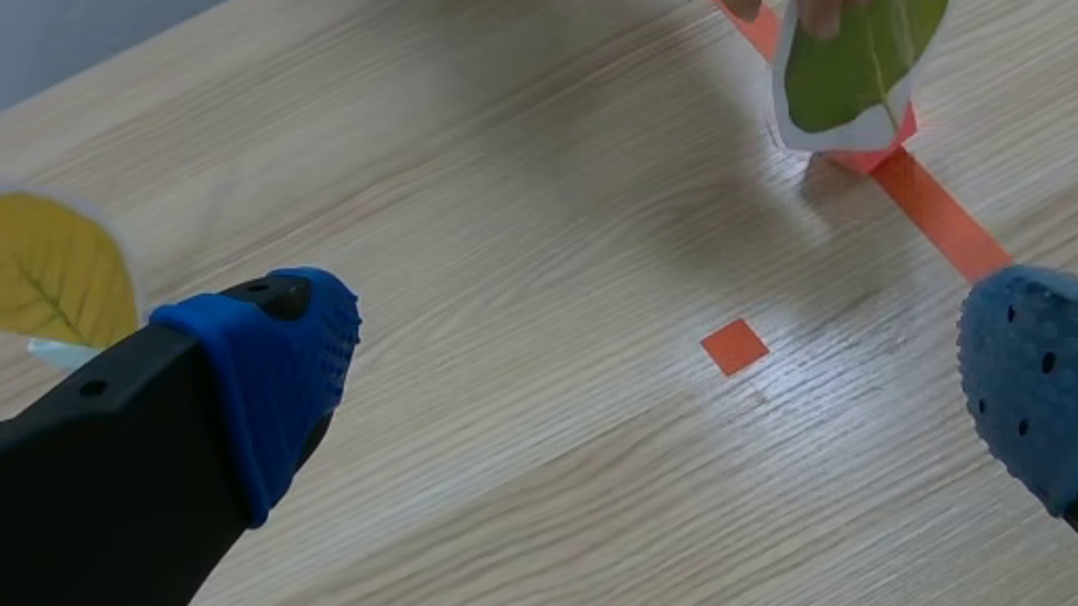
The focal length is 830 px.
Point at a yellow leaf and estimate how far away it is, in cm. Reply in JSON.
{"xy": [45, 273], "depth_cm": 33.6}
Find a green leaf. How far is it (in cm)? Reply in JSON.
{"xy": [842, 76], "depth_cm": 30.4}
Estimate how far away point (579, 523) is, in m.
0.306
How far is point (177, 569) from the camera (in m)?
0.084
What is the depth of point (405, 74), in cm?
46.1
